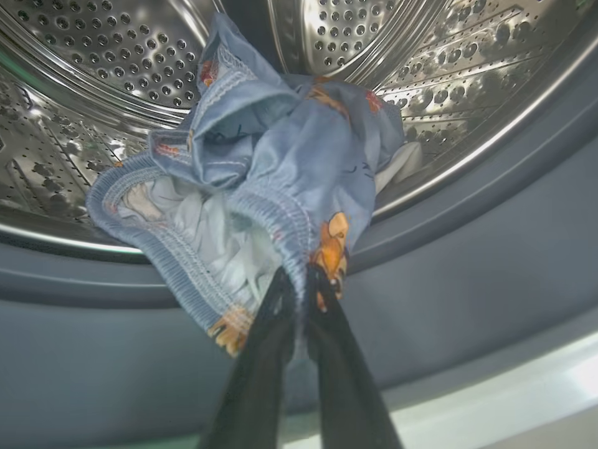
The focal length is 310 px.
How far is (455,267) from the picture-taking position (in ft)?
0.371

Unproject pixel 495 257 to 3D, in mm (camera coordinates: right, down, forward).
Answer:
(70, 12, 106)

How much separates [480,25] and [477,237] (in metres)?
0.256

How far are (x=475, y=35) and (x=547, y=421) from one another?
0.298 metres

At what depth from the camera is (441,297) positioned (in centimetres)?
11.2

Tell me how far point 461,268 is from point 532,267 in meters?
0.022

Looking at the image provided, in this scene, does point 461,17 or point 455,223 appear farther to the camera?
point 461,17

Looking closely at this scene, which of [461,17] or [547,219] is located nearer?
[547,219]

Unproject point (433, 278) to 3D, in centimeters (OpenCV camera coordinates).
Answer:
(5.2, 2.1, 11.6)

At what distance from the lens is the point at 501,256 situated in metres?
0.105

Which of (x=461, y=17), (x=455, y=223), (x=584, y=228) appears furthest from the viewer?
(x=461, y=17)

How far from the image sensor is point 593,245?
0.088 meters

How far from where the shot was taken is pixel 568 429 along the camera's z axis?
0.141m

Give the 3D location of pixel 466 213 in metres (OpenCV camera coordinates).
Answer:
(0.065, -0.004, 0.117)

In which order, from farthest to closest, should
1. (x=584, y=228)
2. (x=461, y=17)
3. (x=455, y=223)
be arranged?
(x=461, y=17)
(x=455, y=223)
(x=584, y=228)

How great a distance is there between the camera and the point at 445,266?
0.379ft

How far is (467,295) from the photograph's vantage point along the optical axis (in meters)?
0.107

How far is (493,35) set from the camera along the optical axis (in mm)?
253

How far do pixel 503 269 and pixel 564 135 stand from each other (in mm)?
49

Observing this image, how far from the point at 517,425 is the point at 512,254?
95 mm

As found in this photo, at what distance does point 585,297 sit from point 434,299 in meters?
0.044

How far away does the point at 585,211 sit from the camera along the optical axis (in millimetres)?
90
